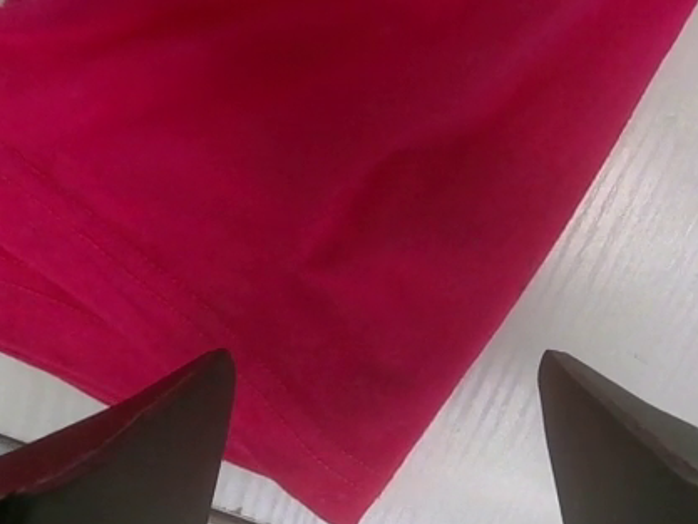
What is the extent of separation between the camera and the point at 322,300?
19.0cm

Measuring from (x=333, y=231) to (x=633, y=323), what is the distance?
0.309 ft

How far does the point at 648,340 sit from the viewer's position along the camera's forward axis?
0.194 metres

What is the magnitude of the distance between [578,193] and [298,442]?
109mm

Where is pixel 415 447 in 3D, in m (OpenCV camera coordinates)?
(0.022, 0.059, 0.208)

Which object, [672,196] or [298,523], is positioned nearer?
[672,196]

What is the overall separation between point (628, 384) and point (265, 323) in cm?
11.2

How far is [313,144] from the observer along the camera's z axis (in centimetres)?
18.1

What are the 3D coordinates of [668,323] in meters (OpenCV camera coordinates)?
(0.097, 0.018, 0.193)

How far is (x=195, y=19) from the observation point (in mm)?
174

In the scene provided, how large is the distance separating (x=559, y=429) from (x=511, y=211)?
0.067 meters

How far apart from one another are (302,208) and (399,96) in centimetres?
4.0

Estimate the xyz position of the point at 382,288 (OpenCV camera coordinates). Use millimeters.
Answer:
(10, 7, 186)

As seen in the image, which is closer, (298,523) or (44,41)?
(44,41)

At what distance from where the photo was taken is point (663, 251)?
188 mm

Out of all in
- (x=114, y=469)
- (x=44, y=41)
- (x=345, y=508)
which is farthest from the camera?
(x=345, y=508)

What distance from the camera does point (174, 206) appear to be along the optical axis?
186 millimetres

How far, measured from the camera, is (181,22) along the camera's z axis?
0.571ft

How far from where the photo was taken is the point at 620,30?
0.168m

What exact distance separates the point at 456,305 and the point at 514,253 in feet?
0.071

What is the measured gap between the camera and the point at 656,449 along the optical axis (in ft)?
0.289

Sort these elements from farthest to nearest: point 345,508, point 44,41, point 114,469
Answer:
point 345,508 > point 44,41 > point 114,469

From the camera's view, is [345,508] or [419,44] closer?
[419,44]
